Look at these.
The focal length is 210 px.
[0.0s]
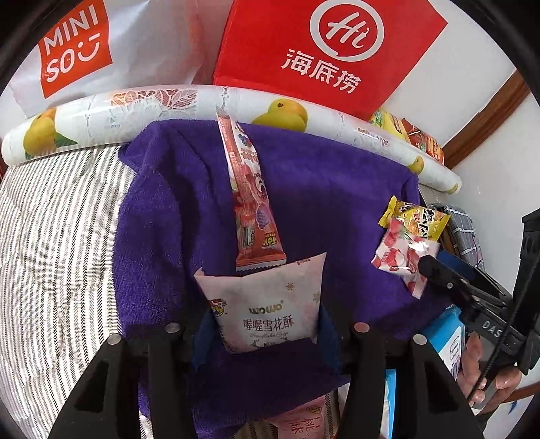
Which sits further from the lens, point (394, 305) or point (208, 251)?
point (394, 305)
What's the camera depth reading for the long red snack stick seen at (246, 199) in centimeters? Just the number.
13.7
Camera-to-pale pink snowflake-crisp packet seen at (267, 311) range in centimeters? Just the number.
9.4
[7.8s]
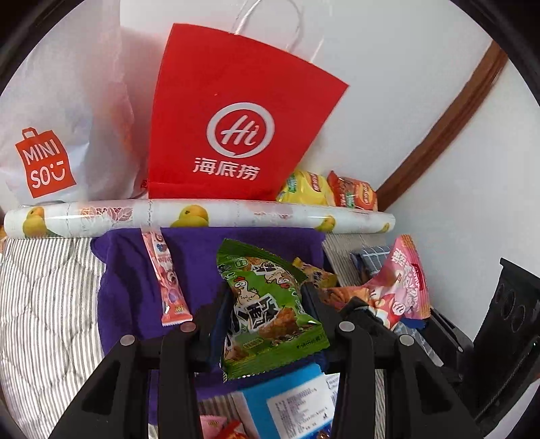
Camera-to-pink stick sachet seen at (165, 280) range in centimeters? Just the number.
21.2
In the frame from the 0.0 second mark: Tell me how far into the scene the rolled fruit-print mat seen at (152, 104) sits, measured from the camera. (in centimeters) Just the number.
12.4
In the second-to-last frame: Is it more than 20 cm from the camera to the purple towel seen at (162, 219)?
no
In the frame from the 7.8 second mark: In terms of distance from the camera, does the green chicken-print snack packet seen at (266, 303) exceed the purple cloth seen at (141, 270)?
no
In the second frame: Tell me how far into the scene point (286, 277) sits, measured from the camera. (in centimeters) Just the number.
10.5
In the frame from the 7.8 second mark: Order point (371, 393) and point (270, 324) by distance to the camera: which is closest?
point (371, 393)
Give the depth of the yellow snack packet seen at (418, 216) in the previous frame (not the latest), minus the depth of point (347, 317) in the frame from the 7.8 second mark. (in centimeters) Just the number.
7.2
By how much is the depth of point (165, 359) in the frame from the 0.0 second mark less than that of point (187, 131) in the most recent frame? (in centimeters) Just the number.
15.9
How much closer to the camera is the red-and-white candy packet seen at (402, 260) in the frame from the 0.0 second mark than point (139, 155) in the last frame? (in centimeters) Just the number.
7.3
